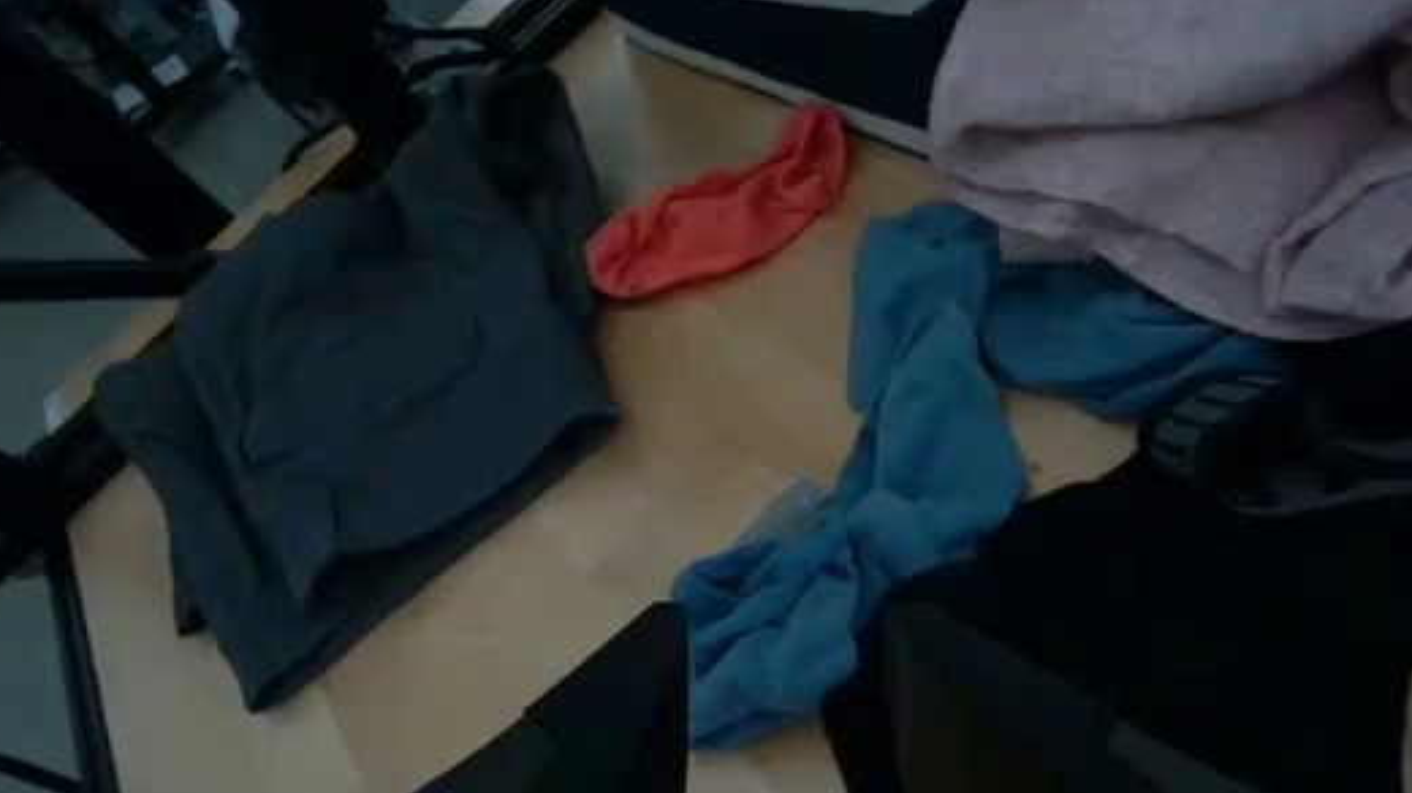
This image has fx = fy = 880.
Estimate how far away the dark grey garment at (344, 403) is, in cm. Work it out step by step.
True size ≈ 29.9 cm
Endpoints: (171, 545), (596, 198)
Size in pixels = √((596 - 171)² + (545 - 198)²) = 549 px
Distance from the camera = focal length × true size / size in pixels = 880 × 29.9 / 549 = 47.9 cm
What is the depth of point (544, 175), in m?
0.51
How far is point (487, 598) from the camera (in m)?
0.40
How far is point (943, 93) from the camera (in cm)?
31.7
